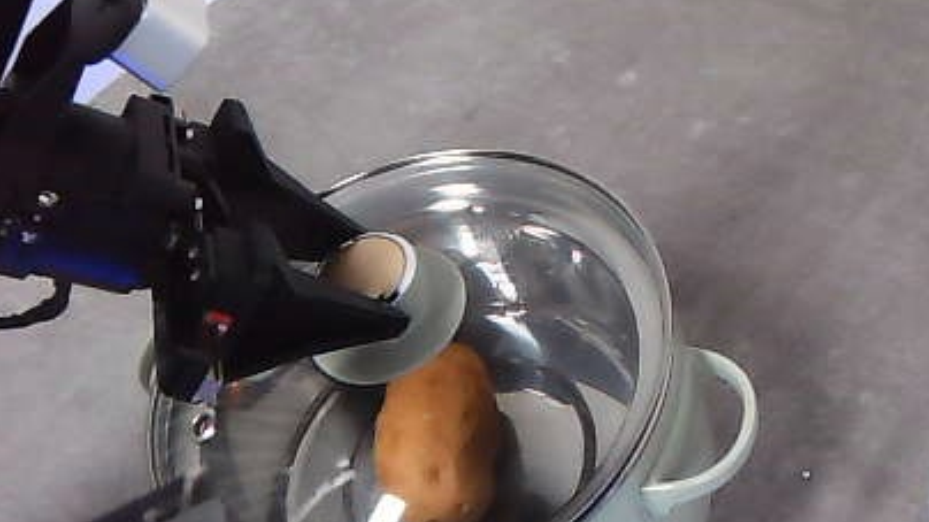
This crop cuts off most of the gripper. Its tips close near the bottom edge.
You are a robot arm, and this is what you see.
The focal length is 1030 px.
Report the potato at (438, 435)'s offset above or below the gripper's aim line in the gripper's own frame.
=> 15.6 cm down.
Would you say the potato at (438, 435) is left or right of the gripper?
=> left
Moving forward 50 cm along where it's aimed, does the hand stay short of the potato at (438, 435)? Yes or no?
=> No.
